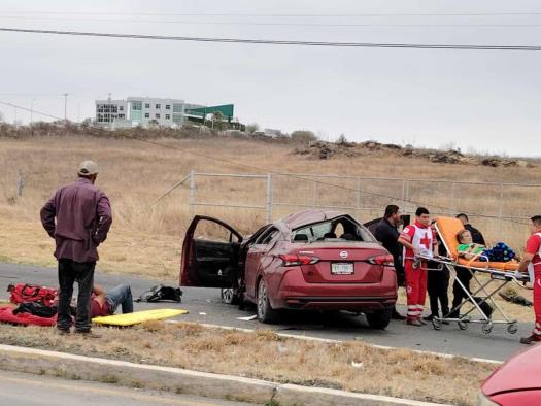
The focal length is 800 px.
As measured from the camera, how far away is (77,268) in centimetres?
847

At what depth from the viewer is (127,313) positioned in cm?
1011

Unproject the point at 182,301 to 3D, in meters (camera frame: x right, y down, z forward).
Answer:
(-1.41, 1.59, 12.93)

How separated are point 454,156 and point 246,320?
54480 mm

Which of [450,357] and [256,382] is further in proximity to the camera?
[450,357]

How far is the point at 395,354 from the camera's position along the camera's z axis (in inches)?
326

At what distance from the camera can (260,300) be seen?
1109cm

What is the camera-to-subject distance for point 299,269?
10314mm

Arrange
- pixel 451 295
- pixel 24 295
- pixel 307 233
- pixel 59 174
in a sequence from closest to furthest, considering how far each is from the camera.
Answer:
pixel 24 295 → pixel 307 233 → pixel 451 295 → pixel 59 174

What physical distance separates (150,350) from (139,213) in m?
19.0

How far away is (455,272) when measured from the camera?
11855 millimetres

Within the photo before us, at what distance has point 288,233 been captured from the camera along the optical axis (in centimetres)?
1087

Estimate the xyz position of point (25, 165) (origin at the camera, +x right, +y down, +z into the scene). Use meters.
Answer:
(-16.57, -2.54, 54.52)

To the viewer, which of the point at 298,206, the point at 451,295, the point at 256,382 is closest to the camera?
the point at 256,382

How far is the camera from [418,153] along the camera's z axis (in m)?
64.9

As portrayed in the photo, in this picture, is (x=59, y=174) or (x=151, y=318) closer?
(x=151, y=318)

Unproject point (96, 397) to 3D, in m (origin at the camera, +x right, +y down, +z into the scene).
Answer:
(-1.46, 1.63, 6.73)

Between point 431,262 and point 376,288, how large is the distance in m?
1.95

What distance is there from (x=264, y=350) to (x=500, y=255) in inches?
163

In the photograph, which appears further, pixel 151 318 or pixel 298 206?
pixel 298 206

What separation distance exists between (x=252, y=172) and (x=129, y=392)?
4419 cm

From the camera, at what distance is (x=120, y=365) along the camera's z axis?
7.28 m

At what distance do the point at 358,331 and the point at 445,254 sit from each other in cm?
237
